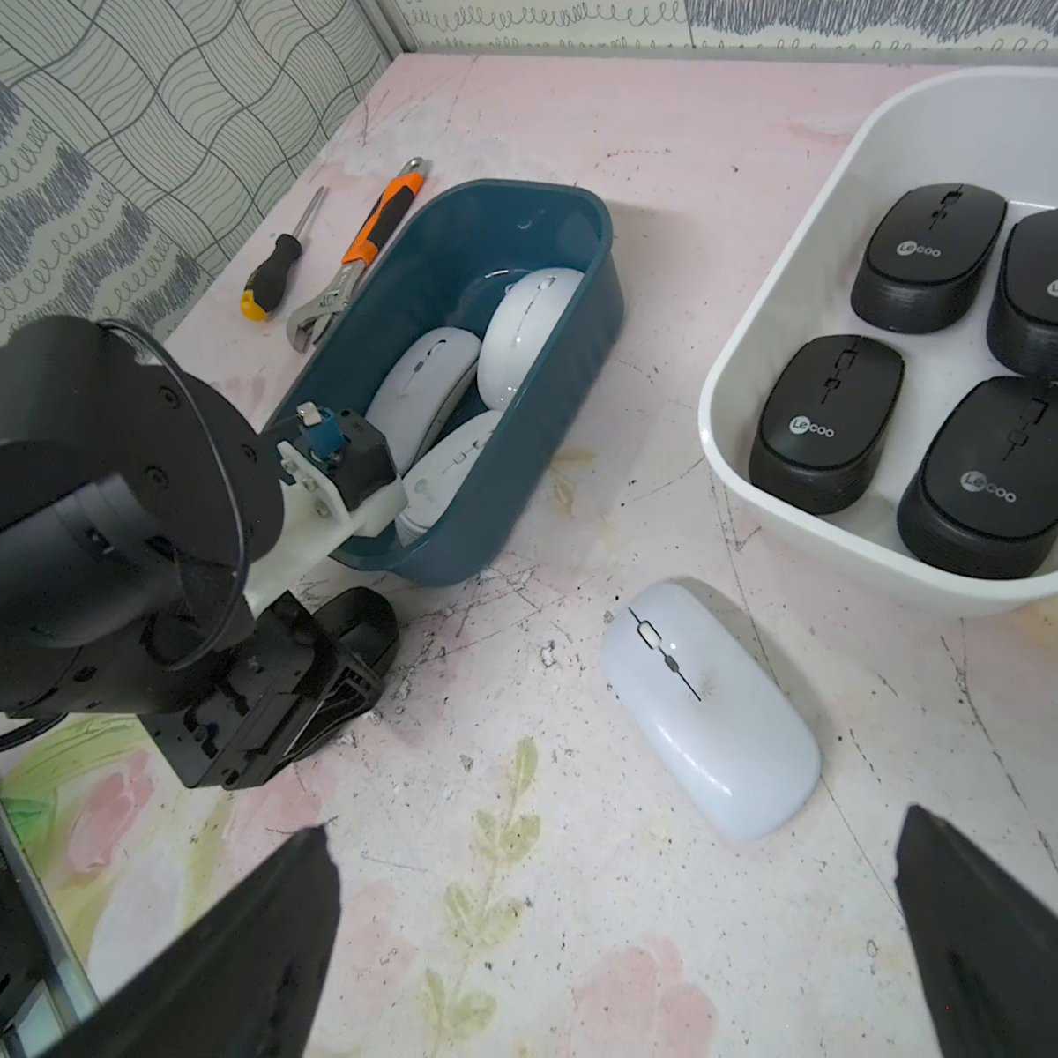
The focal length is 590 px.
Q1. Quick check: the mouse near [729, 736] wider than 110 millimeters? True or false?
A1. false

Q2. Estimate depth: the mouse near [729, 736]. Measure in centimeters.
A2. The mouse near [729, 736] lies at roughly 24.5 centimeters from the camera.

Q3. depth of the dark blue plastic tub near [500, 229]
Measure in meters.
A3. Measured from the camera, the dark blue plastic tub near [500, 229] is 0.408 meters away.

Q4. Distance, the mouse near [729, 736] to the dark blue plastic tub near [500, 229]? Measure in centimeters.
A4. The distance separating the mouse near [729, 736] and the dark blue plastic tub near [500, 229] is roughly 33.9 centimeters.

